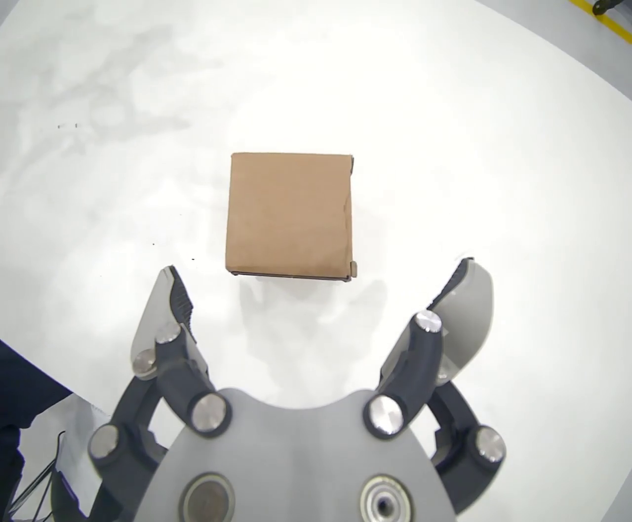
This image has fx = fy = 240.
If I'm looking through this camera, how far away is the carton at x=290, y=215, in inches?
6.1 in

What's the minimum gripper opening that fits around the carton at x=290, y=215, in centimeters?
8.2 cm

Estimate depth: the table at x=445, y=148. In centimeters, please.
24.1 cm

